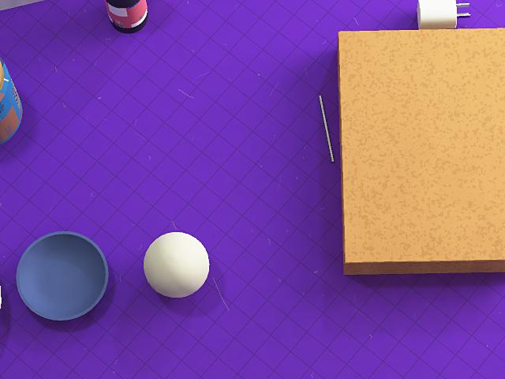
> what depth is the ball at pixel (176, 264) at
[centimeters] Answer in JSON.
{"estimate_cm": 169}
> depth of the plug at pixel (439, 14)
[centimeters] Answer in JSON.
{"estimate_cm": 181}
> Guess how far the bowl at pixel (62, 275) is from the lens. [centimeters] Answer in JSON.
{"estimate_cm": 175}
